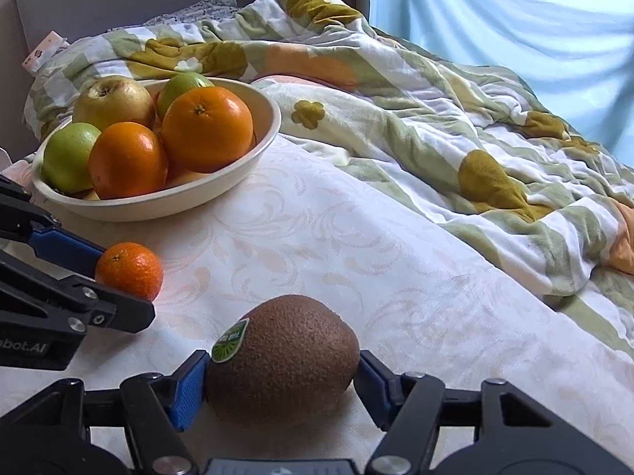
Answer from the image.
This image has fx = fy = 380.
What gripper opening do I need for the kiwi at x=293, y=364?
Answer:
53 mm
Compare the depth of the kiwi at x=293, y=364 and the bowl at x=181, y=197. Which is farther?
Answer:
The bowl
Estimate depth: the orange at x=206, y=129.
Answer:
200 mm
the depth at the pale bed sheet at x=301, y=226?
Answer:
228 mm
